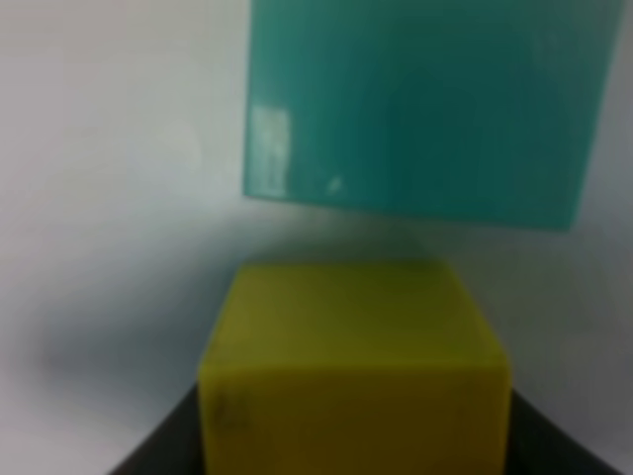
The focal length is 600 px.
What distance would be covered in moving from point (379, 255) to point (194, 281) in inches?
1.46

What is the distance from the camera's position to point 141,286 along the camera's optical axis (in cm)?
12.1

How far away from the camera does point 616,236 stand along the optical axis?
0.367 ft

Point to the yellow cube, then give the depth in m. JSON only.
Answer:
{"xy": [356, 367], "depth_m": 0.086}

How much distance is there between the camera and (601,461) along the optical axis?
8.8 centimetres

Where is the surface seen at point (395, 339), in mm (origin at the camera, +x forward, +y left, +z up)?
(92, -12, -15)

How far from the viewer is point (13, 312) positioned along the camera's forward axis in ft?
0.41

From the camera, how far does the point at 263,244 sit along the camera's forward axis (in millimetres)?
117

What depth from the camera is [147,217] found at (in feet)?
0.38

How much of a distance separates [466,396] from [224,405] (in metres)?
0.04

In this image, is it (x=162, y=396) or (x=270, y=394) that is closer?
(x=270, y=394)

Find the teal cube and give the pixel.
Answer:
(425, 110)

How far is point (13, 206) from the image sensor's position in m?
0.12

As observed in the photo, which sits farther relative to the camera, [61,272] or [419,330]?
[61,272]

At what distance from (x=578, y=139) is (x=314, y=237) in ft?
0.17

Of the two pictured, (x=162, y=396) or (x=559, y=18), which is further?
(x=162, y=396)

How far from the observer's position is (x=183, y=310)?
4.78 inches

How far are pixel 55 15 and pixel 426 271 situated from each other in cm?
8.2

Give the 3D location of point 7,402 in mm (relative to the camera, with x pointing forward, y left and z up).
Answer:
(129, 66, -35)
